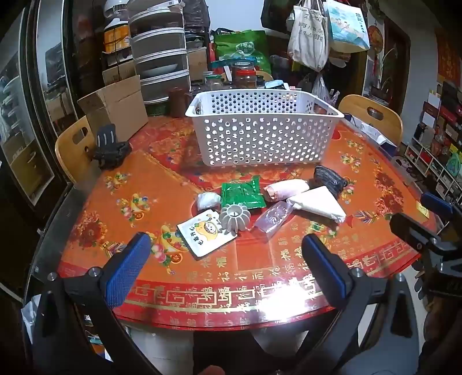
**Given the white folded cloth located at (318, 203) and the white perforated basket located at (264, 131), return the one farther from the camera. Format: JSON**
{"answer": "white perforated basket"}

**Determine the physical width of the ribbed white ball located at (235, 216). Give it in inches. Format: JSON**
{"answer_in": 1.6}

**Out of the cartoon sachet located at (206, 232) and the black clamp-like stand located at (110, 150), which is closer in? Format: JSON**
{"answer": "cartoon sachet"}

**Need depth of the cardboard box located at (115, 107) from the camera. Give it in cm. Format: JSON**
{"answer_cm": 43.2}

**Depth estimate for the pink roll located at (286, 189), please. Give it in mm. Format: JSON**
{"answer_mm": 275}

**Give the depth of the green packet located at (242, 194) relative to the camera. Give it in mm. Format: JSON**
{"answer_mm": 294}

